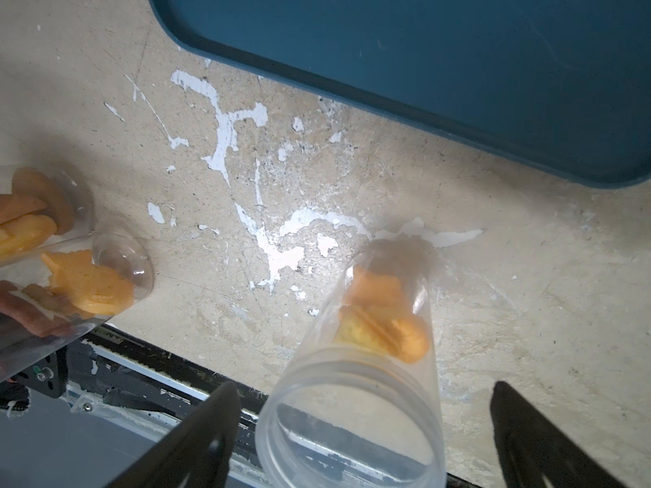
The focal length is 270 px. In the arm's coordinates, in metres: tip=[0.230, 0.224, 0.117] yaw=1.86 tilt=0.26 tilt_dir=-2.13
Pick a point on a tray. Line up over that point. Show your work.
Tray: pixel (585, 88)
Spot straight below the gripper: (380, 327)
Gap right in the image ~ 0.100 m
Gap up in the image ~ 0.110 m
Image right, in the arm's axes = (cos(yaw), sin(yaw)) = (cos(1.86), sin(1.86)) = (-0.285, 0.958)
Image up, in the arm's axes = (-sin(yaw), cos(yaw)) = (-0.958, -0.285)
Move = gap right * image right + gap up * image up = 0.100 * (-0.285, 0.958) + 0.110 * (-0.958, -0.285) = (-0.134, 0.064) m
Target = tip + move = (0.230, 0.224) + (-0.134, 0.064) = (0.096, 0.288) m
Length of the move = sqrt((-0.134)**2 + 0.064**2) = 0.148 m
Already lined up (within 0.02 m)? 0.148 >= 0.02, so no
